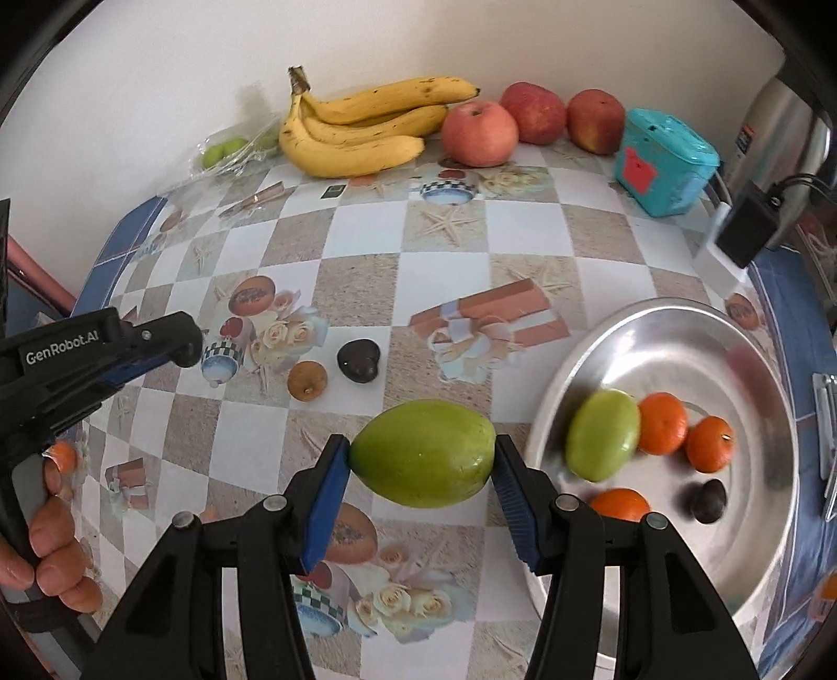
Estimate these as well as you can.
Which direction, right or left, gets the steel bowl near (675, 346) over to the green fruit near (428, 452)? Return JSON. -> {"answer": "left"}
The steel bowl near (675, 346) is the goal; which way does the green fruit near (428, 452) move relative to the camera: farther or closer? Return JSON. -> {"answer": "farther"}
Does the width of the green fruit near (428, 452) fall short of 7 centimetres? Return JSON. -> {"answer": true}
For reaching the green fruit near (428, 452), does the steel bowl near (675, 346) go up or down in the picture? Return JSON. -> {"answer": "down"}
